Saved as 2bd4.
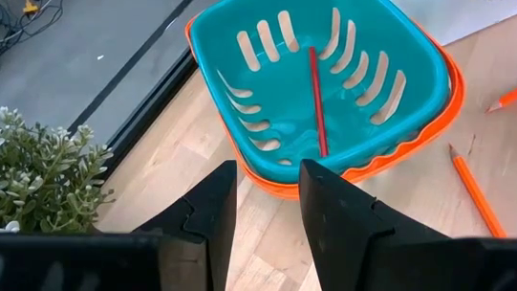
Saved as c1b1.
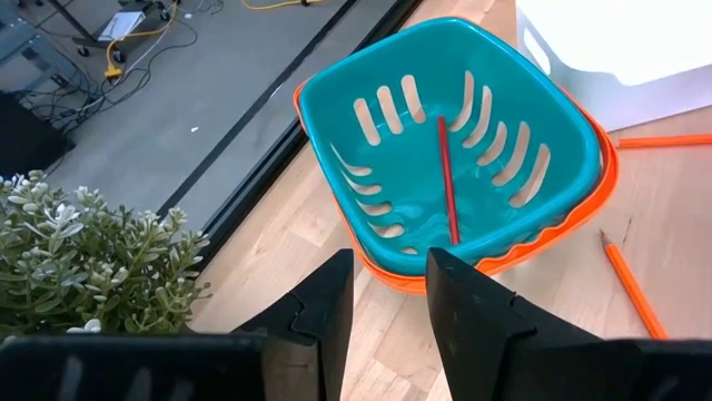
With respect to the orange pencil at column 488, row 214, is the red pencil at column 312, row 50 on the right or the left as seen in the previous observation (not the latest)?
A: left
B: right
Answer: A: left
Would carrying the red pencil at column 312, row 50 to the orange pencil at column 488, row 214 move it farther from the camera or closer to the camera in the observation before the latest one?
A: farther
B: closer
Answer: B: closer
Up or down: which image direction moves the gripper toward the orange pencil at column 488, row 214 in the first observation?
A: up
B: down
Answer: B: down
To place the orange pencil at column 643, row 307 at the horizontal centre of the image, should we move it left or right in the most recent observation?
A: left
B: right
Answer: A: left
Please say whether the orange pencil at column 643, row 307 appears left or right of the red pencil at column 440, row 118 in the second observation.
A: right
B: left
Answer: A: right
